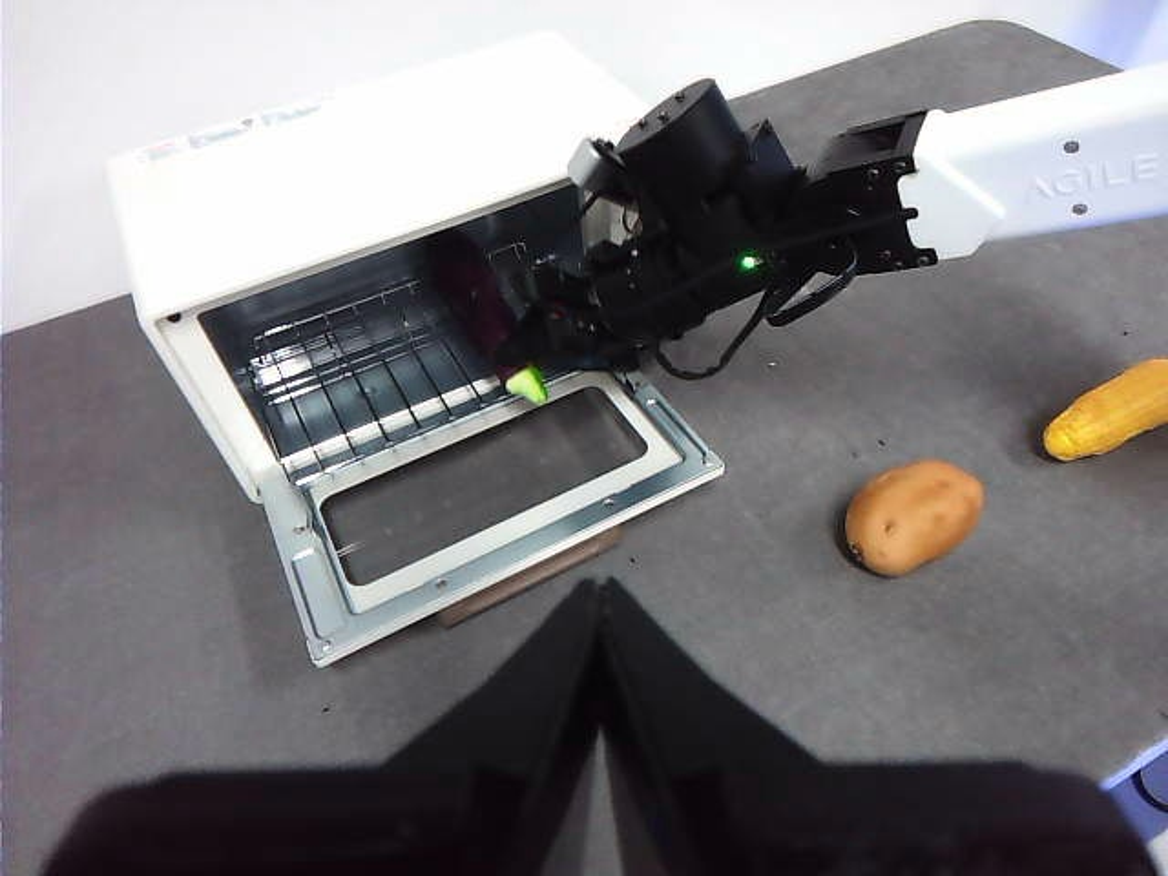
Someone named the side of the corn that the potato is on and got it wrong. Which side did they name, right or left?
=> right
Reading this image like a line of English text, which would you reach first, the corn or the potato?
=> the potato
